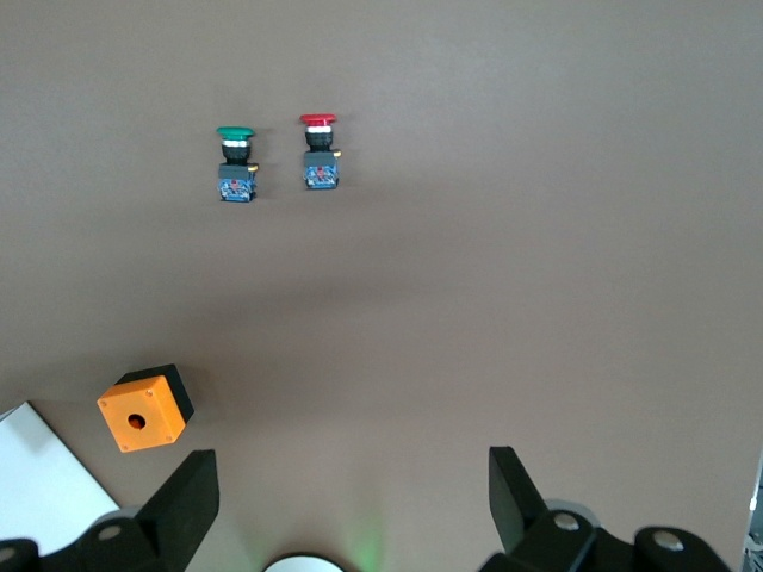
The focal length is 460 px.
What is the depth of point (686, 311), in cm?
58.2
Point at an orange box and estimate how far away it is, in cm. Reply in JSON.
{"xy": [147, 408], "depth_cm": 54.9}
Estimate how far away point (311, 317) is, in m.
0.582
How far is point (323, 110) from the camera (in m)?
0.505
